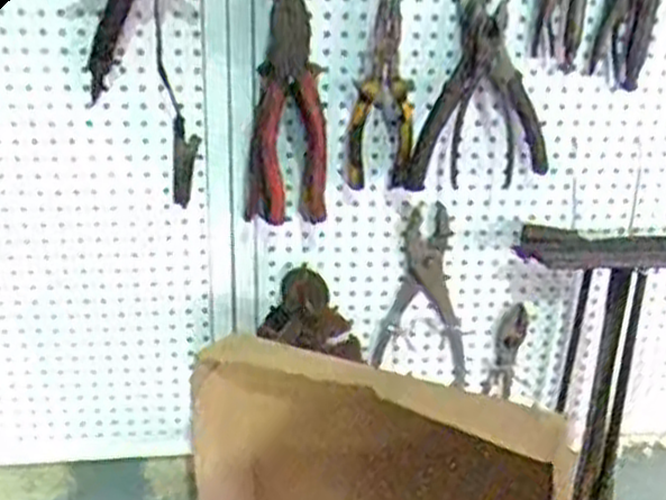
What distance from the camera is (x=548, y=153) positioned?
0.830 metres

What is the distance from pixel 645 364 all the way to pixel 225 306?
1.594ft

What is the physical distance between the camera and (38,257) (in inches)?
32.74

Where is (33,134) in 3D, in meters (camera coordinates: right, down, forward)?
(-0.269, -0.104, 0.778)

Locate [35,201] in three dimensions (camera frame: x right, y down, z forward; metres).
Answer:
(-0.276, -0.045, 0.806)

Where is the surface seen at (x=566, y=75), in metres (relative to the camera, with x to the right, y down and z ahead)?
(0.216, -0.161, 0.789)

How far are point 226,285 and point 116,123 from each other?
0.645 feet

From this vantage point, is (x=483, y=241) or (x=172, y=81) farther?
(x=483, y=241)

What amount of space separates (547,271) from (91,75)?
1.566 ft

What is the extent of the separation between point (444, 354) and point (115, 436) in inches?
14.20

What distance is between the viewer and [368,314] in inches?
35.13

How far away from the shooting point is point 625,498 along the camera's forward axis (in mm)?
1132

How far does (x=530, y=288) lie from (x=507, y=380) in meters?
0.114

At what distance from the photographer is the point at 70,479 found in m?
1.009

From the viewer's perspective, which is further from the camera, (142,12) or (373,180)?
(373,180)

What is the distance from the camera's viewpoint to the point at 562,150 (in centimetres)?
83.5

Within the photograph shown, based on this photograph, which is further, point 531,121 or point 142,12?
point 531,121

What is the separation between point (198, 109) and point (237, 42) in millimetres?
70

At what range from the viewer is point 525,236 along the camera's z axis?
85.8 centimetres

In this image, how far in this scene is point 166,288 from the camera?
2.814ft

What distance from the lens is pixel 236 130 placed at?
80.1 centimetres
